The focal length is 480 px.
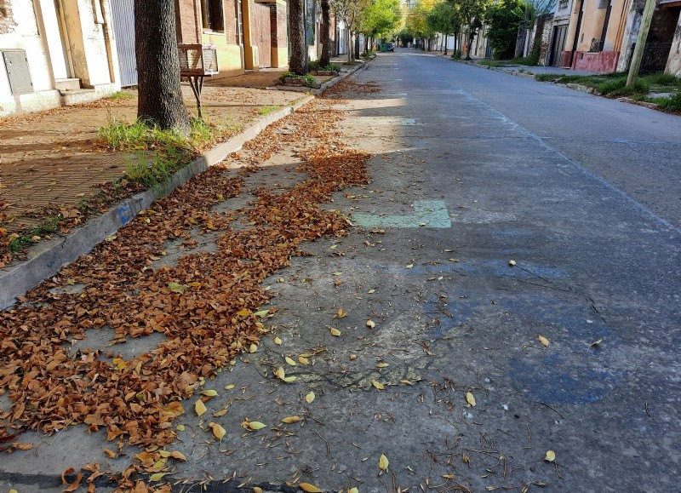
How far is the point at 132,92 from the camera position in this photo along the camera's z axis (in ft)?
41.5

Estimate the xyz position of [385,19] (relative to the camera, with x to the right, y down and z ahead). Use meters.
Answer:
(4.15, -21.08, 44.44)

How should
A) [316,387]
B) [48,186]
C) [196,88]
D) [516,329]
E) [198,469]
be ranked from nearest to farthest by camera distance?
1. [198,469]
2. [316,387]
3. [516,329]
4. [48,186]
5. [196,88]

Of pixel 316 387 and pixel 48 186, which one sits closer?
pixel 316 387

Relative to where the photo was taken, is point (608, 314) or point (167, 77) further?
point (167, 77)

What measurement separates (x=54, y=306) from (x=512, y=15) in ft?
160

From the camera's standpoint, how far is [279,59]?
27.5 meters

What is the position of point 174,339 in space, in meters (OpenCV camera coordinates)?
(-0.98, 0.54, 2.81)

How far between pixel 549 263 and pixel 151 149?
521 cm

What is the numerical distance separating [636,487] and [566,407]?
46cm

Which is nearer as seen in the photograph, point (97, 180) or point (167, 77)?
point (97, 180)

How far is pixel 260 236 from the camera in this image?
4336mm

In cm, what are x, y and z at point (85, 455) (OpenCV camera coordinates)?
(-110, 90, 206)

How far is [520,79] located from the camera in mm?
24422

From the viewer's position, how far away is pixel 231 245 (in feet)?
13.6

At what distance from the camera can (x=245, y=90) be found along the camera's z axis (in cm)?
1505

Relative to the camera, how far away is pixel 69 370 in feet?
8.32

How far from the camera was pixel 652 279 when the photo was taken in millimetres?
3537

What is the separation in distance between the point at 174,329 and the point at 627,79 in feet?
61.8

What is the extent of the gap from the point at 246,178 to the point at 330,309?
3.64 m

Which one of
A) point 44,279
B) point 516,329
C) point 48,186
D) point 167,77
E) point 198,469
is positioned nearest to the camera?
point 198,469

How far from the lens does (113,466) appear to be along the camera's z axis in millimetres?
2006

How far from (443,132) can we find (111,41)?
857 cm
